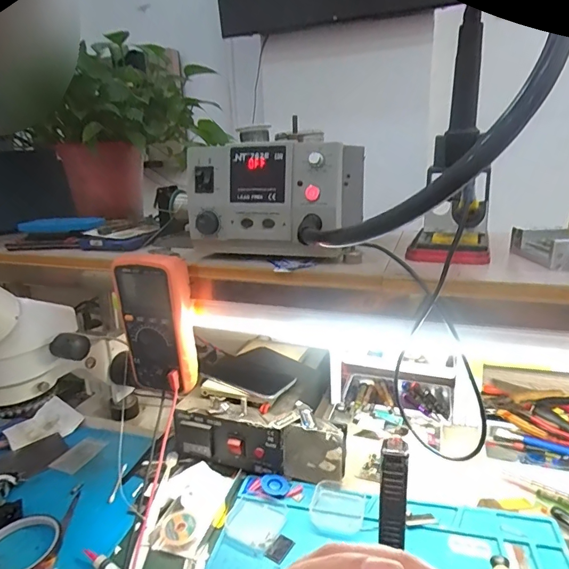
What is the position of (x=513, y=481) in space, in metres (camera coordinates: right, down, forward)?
(0.303, 0.261, 0.558)

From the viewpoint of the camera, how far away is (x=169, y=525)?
1.645ft

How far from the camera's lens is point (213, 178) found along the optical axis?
51.4 cm

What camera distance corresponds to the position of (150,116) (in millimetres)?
713

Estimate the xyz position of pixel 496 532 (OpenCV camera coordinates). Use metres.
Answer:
(0.242, 0.284, 0.484)

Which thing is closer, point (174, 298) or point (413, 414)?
point (174, 298)

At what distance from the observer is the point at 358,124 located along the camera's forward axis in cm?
143.8

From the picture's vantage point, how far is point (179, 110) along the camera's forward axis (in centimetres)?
79.6

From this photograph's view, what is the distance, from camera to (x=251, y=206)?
1.656 feet

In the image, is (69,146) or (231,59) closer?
(69,146)

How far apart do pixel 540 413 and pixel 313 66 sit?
1183 mm

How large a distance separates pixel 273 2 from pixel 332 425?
1.20 metres

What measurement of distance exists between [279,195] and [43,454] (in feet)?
1.78

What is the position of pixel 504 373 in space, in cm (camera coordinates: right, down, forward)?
(38.3, 15.4, 73.5)

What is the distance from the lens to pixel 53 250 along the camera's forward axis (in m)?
0.66

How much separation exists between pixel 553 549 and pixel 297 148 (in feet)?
1.71

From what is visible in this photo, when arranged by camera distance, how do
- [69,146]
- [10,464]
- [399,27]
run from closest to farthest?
[10,464] → [69,146] → [399,27]

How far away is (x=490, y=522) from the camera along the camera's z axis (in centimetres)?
49.6

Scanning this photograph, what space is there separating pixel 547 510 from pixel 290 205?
482 mm

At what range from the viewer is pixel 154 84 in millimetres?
723

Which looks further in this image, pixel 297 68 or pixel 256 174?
pixel 297 68

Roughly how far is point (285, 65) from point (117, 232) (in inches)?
38.22

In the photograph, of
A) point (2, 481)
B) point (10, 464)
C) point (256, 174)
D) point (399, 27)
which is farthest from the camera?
point (399, 27)
